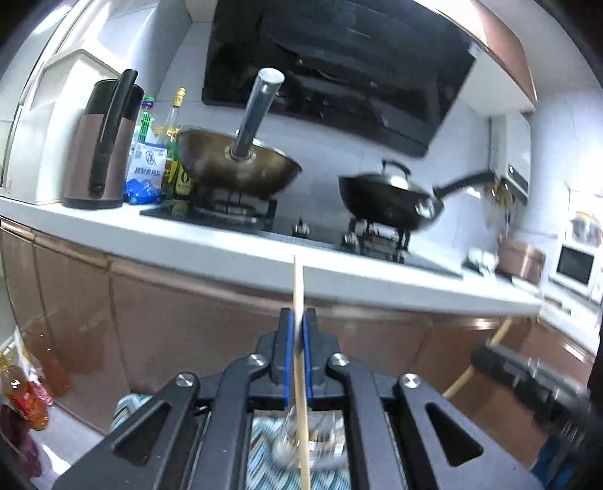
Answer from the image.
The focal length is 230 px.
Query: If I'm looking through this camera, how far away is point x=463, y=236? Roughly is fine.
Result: 99 cm
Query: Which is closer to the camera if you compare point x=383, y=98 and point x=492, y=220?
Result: point x=383, y=98
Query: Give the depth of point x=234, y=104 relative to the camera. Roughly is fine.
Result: 70 cm
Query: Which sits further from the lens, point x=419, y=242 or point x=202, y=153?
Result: point x=419, y=242
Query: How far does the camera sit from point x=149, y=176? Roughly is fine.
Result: 47 cm
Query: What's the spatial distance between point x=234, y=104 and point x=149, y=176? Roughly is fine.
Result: 44 cm
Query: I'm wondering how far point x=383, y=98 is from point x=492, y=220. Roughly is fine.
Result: 97 cm
